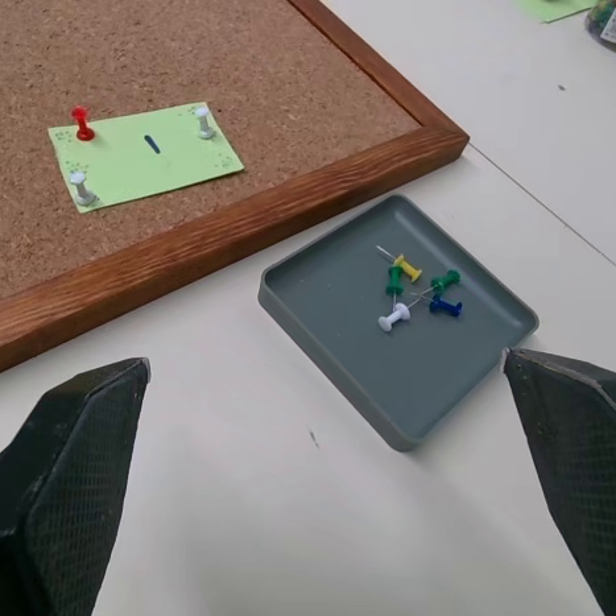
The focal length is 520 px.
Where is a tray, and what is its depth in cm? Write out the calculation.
Pixel: (318, 323)
Opposite edges: (321, 236), (472, 389)
Apparent size = √((472 - 321)² + (389 - 236)²) = 215 px
Physical size ≈ 8.9 cm
Distance = focal length · physical size / apparent size = 520 · 8.9 / 215 = 21.5 cm
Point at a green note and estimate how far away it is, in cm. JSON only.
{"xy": [144, 154], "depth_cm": 22.9}
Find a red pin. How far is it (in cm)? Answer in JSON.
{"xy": [82, 124], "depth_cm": 22.3}
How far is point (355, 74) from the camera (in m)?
0.291
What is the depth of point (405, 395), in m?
0.204
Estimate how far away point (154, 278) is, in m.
0.197
